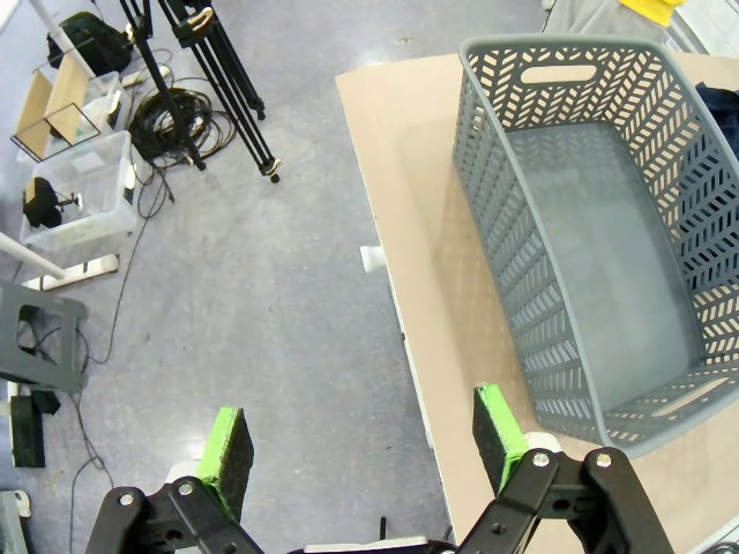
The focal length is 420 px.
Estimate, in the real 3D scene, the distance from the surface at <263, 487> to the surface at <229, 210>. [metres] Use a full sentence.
Taking depth into account, the surface at <263, 487> and the surface at <229, 210> are 0.9 meters apart.
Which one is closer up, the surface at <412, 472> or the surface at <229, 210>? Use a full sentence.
Of the surface at <412, 472> and the surface at <229, 210>, the one in front from the camera's view is the surface at <412, 472>.
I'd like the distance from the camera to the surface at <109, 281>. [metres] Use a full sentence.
In camera coordinates, the surface at <109, 281> has a depth of 1.3 meters.
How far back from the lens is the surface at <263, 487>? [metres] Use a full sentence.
The distance from the camera to the surface at <263, 487> is 1.1 meters.
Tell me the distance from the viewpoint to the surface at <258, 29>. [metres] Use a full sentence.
The surface at <258, 29> appears at a camera distance of 1.7 meters.
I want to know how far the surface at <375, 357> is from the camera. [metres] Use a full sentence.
The distance between the camera and the surface at <375, 357> comes out to 1.2 meters.
